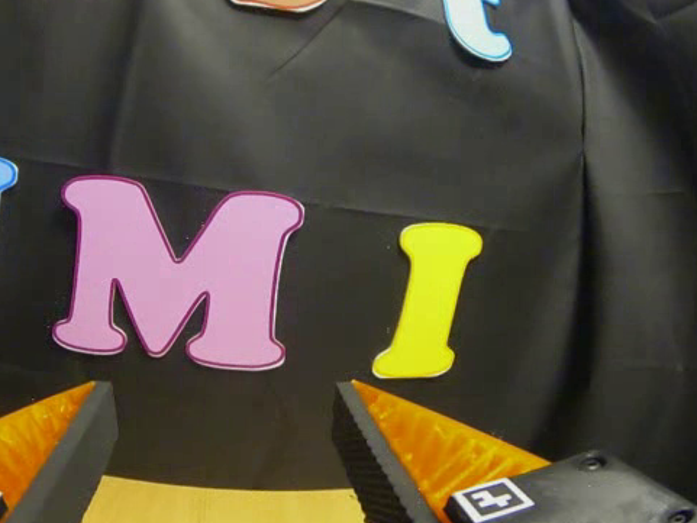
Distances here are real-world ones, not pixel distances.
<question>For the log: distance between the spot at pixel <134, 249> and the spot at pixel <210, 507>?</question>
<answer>53 cm</answer>
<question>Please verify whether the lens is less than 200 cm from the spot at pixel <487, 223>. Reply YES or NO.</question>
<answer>YES</answer>
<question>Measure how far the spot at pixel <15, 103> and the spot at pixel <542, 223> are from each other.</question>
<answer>96 cm</answer>
